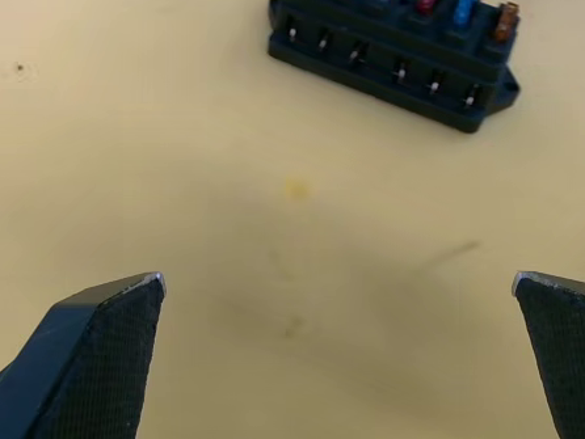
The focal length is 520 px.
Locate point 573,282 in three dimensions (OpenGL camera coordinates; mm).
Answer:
(49, -11, -90)

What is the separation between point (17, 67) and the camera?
0.21 meters

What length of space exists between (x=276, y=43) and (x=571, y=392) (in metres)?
0.17

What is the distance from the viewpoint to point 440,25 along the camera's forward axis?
19.8 centimetres

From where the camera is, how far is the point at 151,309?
0.311 ft

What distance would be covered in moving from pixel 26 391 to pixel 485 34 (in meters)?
0.19

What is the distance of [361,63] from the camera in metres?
0.21

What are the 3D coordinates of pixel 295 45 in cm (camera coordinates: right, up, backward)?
(0.1, 7.0, -21.2)

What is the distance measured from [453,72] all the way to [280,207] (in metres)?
0.08

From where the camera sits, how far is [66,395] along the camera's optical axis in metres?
0.06

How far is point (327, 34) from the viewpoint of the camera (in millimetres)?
206

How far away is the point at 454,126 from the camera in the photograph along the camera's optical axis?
0.677 ft

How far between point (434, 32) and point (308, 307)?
4.50 inches

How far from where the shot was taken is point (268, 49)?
0.709 feet

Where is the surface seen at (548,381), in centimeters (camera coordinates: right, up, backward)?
(4.6, -2.9, -9.0)

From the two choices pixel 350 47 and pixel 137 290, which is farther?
pixel 350 47

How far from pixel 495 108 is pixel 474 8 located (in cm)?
3.9

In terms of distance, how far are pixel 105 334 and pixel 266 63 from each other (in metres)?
0.17

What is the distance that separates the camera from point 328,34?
0.677 ft

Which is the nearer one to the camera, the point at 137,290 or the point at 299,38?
the point at 137,290
